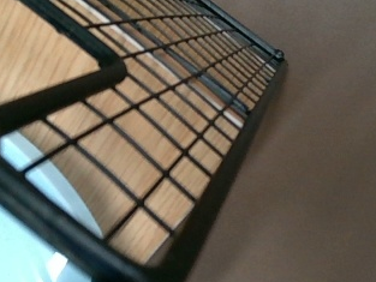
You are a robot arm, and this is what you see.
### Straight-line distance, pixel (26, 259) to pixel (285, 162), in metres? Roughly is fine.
Roughly 0.18 metres

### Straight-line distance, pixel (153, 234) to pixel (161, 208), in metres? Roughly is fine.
Roughly 0.01 metres

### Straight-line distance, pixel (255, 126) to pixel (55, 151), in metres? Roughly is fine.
Roughly 0.08 metres

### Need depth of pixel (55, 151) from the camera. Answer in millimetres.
Roughly 65 millimetres

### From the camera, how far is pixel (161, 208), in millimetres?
Roughly 149 millimetres

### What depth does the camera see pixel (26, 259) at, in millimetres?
Roughly 177 millimetres

